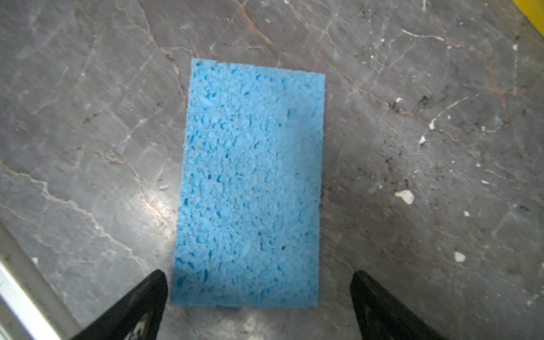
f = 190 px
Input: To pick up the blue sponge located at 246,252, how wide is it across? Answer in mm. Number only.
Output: 75
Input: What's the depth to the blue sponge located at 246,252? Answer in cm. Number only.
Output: 10.0
